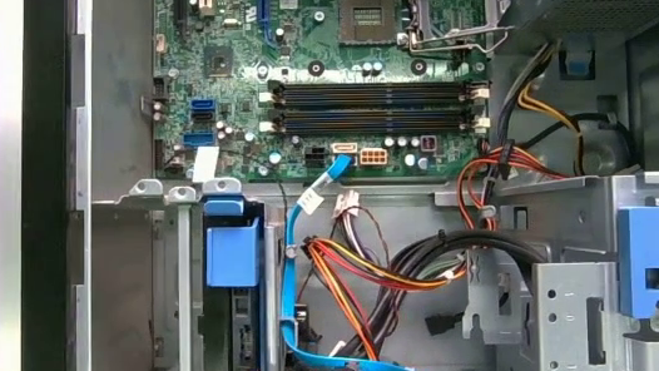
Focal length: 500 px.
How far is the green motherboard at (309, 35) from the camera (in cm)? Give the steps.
Actual size ~ 21.1 cm
Endpoints: (155, 35), (442, 35)
Apparent size = 442 - 155 = 287 px
Depth = focal length * actual size / apparent size = 500 * 21.1 / 287 = 36.8 cm
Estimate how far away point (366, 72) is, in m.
0.36
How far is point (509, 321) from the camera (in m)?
0.31
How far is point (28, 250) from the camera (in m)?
0.21
